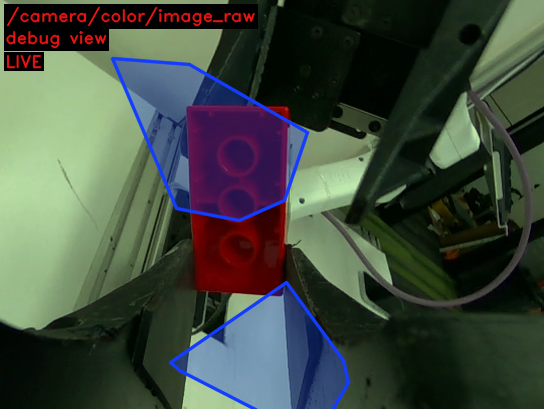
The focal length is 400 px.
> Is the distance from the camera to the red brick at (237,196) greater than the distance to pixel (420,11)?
No
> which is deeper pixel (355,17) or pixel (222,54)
pixel (355,17)
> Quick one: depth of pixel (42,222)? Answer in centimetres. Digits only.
41.4
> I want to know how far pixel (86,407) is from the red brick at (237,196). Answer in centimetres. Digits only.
8.3
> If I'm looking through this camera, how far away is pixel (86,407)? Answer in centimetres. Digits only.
5.6
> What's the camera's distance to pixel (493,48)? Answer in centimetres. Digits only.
62.1
